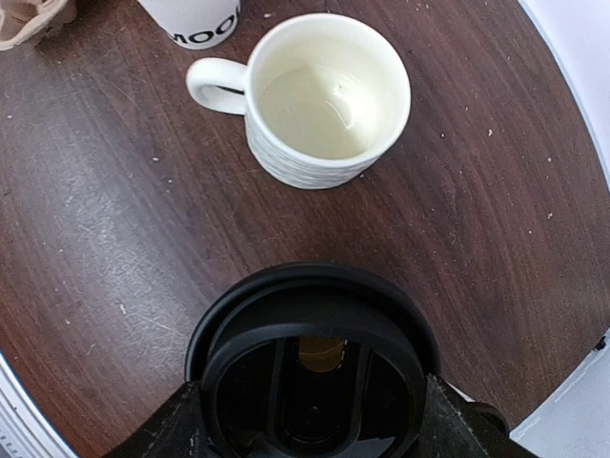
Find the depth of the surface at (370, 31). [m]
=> 0.157 m or so.
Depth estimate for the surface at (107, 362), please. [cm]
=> It's roughly 23.0 cm from the lens.
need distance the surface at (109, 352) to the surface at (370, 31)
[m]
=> Around 0.311 m.
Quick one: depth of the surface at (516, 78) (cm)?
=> 26.2 cm or so.
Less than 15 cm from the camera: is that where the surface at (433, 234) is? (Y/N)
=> N.
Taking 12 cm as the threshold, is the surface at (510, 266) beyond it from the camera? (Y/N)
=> Y.
